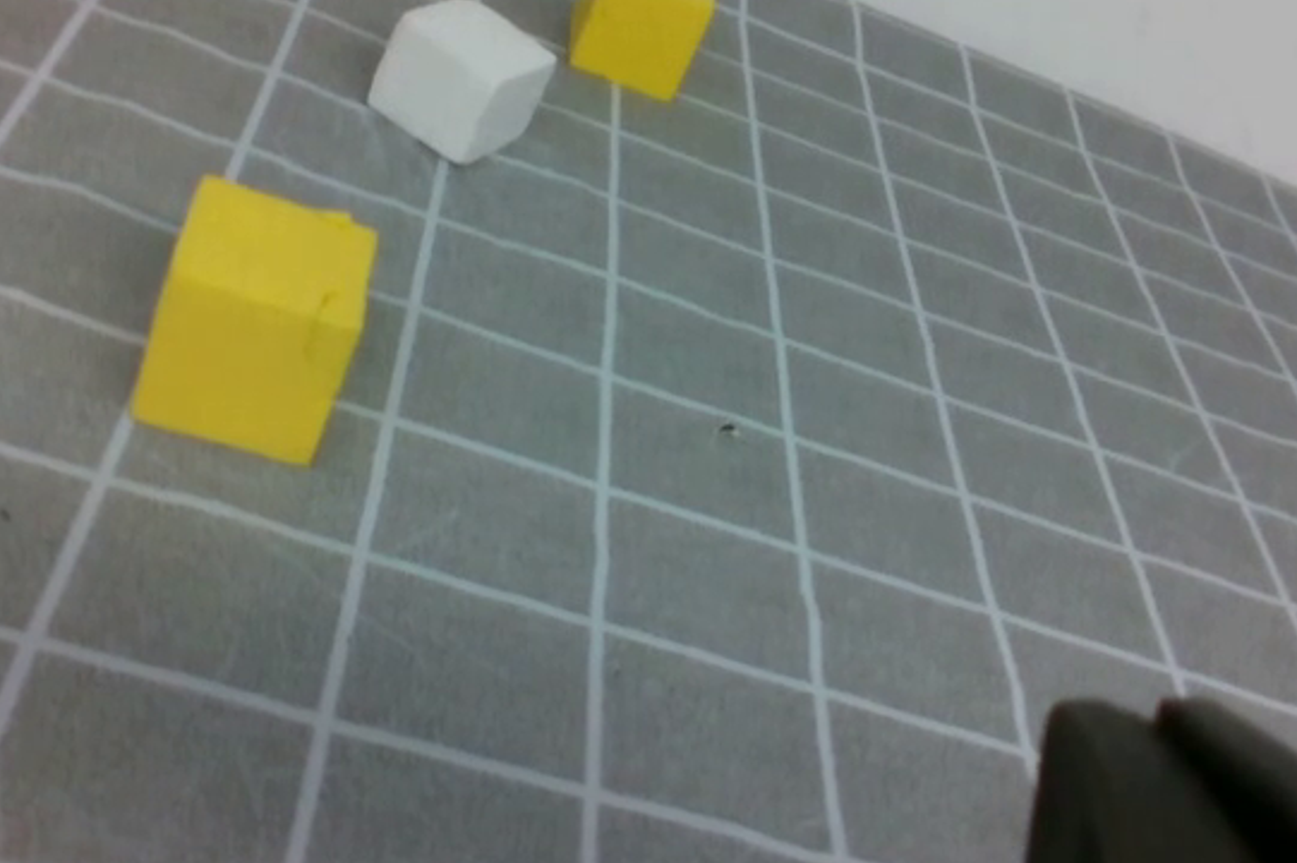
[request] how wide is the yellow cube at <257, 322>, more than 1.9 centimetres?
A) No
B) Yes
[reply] B
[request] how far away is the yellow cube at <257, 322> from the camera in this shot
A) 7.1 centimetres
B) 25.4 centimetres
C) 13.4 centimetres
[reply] B
